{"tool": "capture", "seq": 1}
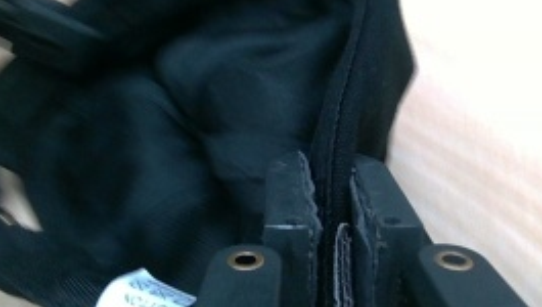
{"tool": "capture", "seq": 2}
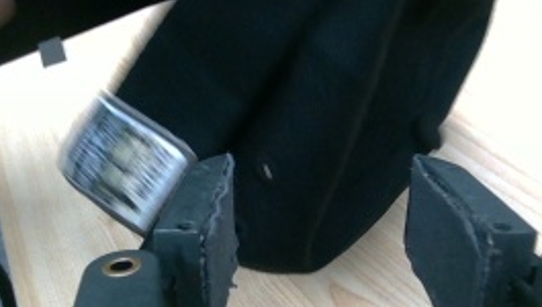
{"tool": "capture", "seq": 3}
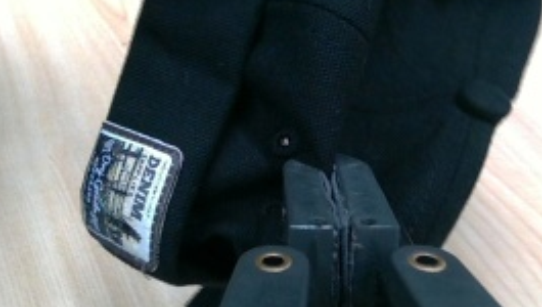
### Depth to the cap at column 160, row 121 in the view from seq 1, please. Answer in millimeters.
roughly 218 mm

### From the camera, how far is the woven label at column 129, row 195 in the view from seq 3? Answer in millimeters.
roughly 106 mm

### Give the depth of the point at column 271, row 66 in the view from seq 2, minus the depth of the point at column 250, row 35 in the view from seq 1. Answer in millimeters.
-99 mm

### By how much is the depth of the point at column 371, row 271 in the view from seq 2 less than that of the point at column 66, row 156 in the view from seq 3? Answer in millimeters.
33 mm

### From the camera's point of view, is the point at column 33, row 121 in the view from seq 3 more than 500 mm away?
no

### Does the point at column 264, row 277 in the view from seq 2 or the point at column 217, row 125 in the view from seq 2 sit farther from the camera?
the point at column 264, row 277 in the view from seq 2

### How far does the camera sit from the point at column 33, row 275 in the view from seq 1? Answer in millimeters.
roughly 169 mm

